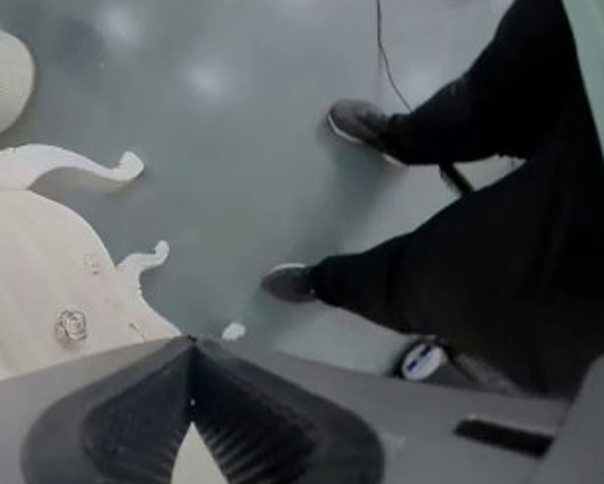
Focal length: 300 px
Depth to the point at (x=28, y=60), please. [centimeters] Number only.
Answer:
61.3
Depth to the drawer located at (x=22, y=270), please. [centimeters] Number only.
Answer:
18.6
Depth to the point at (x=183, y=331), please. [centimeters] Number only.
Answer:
91.0
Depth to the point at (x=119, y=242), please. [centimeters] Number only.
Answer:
83.4
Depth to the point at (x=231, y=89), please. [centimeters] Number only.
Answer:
80.1
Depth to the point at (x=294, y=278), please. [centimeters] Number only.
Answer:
88.8
